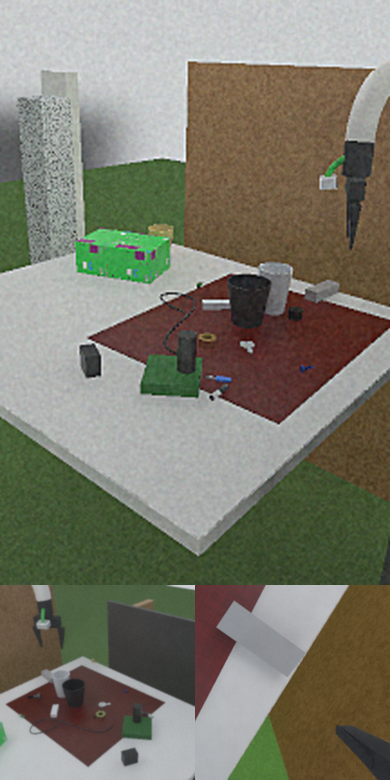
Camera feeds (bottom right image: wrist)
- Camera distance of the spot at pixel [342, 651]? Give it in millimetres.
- 706 mm
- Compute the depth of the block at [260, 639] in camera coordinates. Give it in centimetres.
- 22.7 cm
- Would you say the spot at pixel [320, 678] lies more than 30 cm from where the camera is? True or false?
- true
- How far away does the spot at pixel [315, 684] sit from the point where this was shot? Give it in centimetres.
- 75.0 cm
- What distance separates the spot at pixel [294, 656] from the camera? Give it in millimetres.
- 239 mm
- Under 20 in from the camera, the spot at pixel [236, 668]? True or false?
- true
